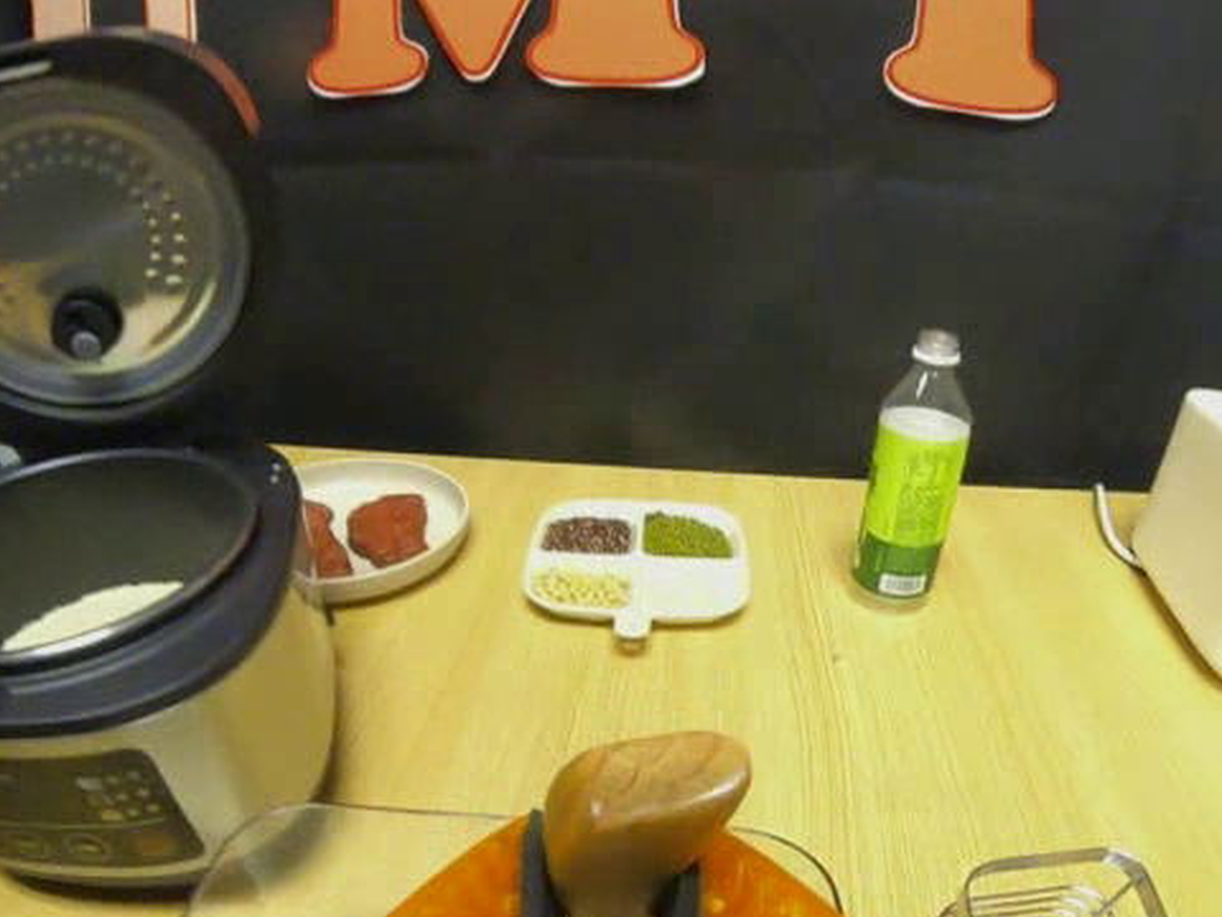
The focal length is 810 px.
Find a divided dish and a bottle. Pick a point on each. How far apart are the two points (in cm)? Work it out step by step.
Divided dish: pixel (637, 561), depth ≈ 59.4 cm
Bottle: pixel (915, 503), depth ≈ 50.3 cm
Offset in the image plane ≈ 18.6 cm
Depth offset = 59.4 - 50.3 = 9.1 cm
Straight-line distance = √(offset in the image plane² + depth offset²) = √(18.6² + 9.1²) = 20.7 cm
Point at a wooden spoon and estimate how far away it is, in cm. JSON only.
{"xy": [642, 811], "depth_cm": 10.5}
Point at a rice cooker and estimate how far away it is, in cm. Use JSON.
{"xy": [82, 676], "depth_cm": 24.8}
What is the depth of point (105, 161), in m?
0.321
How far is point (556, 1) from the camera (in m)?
0.632
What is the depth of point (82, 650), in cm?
25.4
